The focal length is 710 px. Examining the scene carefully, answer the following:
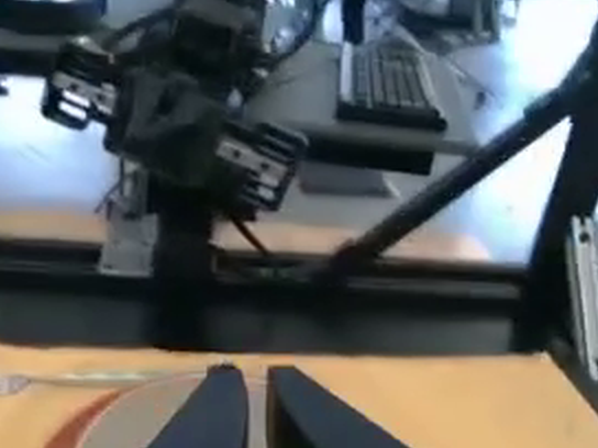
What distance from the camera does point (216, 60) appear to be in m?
0.499

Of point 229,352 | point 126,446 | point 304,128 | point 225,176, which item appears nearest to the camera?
point 126,446

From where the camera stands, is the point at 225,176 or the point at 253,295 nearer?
the point at 225,176

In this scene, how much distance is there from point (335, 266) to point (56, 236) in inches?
11.97

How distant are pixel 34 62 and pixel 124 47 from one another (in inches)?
25.32

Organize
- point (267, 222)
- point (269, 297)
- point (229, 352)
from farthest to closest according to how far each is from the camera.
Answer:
point (267, 222) → point (269, 297) → point (229, 352)

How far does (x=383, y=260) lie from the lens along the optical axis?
808 millimetres

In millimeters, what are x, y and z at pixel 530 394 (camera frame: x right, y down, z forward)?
(191, 143, 618)

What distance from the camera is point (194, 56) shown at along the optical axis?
500mm

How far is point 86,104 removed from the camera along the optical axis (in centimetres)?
49.0

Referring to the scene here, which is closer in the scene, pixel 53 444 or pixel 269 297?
pixel 53 444

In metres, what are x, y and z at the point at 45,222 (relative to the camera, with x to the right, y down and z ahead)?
(-0.290, -0.002, 0.783)

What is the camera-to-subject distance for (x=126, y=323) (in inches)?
25.28

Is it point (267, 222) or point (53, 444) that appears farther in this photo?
point (267, 222)

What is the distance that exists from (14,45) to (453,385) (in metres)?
0.822

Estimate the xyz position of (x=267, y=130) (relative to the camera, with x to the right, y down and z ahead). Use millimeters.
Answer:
(-24, -63, 493)

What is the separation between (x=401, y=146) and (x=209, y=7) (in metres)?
0.568

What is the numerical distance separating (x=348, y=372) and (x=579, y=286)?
0.250m

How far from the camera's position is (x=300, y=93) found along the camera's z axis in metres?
1.208

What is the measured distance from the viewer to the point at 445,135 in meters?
1.063

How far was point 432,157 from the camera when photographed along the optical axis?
1042 mm

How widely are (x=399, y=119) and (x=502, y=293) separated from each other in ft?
1.283

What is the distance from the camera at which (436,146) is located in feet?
3.403
